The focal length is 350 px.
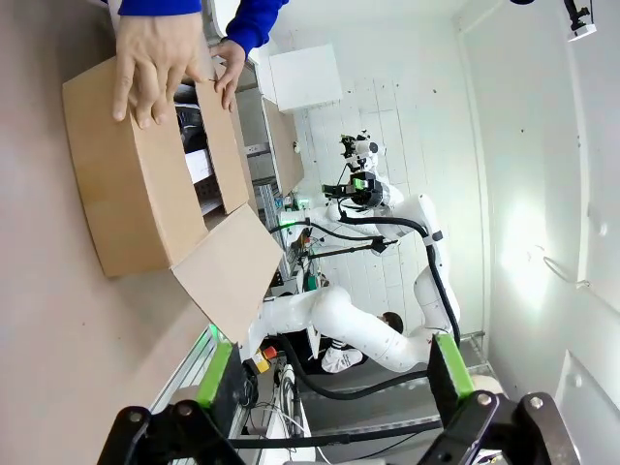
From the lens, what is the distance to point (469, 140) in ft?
10.059

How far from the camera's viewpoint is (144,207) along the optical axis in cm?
34.6

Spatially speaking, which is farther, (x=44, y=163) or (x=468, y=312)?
(x=468, y=312)

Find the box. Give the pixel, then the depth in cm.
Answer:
(127, 193), 34.3 cm

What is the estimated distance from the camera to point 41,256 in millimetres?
281

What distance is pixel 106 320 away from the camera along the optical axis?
1.220 ft

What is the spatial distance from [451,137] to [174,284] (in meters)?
3.169

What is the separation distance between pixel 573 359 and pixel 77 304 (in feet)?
9.406

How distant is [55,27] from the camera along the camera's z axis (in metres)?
0.285

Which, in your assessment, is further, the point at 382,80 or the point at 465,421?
the point at 382,80

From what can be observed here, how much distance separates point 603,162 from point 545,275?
112.9 cm

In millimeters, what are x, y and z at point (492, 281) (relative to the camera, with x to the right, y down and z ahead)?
(1884, 338, 3431)

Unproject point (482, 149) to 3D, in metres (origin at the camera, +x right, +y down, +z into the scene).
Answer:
(1.590, -0.962, 3.013)

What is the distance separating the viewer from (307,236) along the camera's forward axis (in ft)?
8.407

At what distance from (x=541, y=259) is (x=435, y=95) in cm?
176.7

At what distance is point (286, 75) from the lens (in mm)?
2255

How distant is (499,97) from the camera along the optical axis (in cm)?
243.6

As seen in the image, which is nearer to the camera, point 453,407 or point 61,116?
point 453,407
